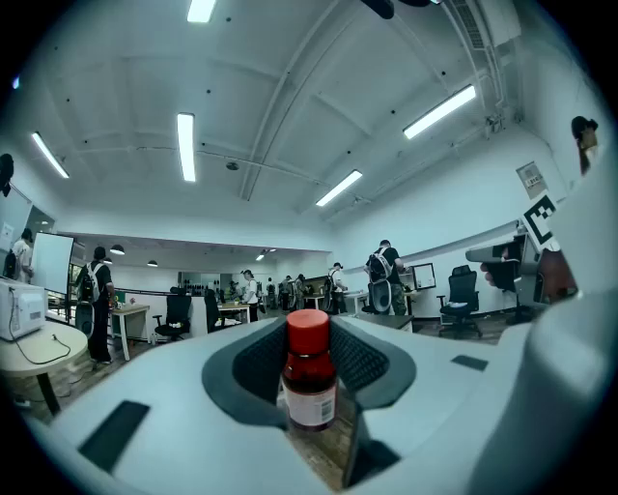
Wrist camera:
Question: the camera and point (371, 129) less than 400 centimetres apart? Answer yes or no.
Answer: yes

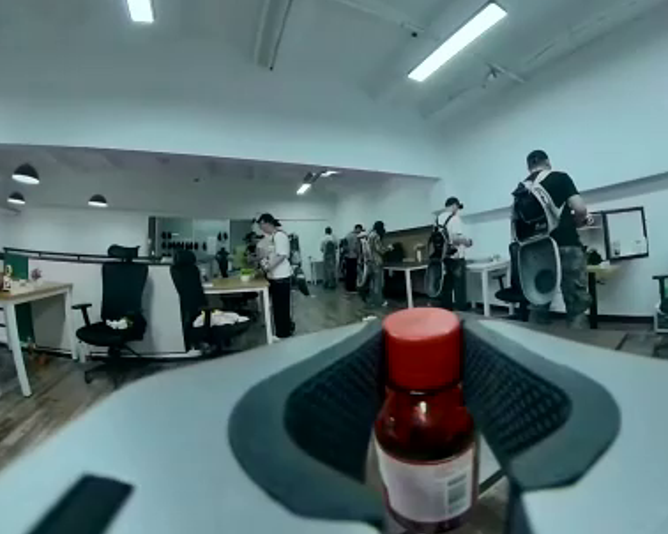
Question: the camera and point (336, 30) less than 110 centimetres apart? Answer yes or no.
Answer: no

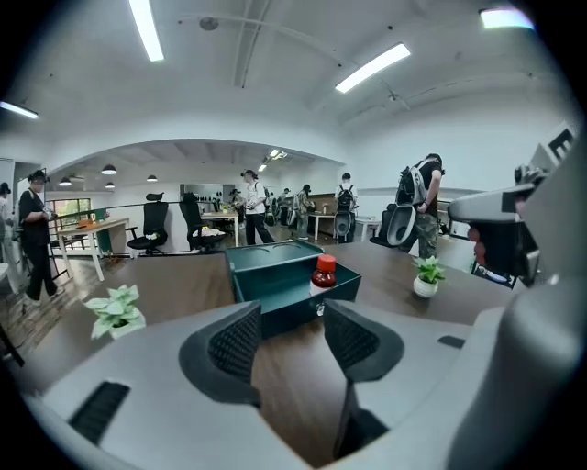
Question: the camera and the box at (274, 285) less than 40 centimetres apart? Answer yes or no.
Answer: yes

